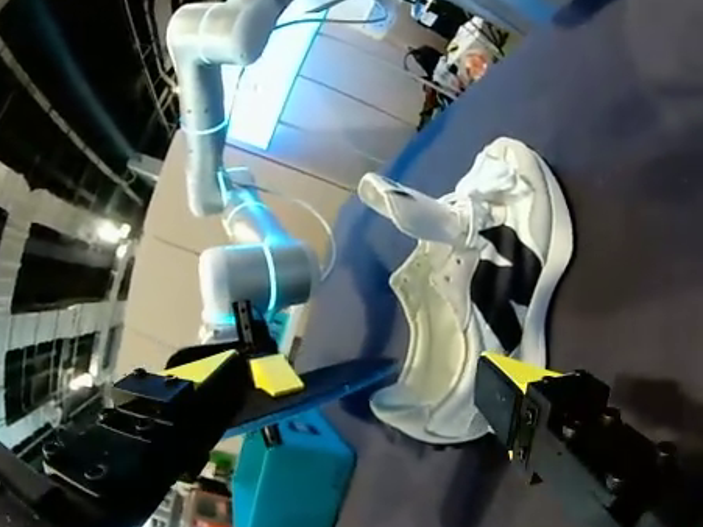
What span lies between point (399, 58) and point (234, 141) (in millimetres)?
1698

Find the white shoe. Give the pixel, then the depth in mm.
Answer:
(480, 298), 217 mm

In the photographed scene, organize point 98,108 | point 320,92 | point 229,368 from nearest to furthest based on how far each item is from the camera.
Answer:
point 229,368 < point 320,92 < point 98,108

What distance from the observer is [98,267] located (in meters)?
5.136

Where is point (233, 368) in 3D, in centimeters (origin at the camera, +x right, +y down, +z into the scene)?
(-3.9, 3.5, 10.0)

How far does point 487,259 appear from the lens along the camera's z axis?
231 mm

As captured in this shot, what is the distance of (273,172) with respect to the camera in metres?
2.228

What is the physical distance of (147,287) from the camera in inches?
83.35

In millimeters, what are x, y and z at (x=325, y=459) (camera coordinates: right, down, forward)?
(-42, 305, 446)

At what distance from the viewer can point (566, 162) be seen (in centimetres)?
25.7

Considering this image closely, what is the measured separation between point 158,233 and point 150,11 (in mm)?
4472

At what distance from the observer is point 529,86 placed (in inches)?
13.09

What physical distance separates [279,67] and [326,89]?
68.0 cm

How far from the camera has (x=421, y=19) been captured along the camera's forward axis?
2044mm

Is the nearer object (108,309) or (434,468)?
(434,468)

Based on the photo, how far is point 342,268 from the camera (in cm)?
92.9

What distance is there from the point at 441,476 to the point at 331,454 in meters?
0.224

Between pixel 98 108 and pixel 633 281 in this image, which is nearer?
pixel 633 281
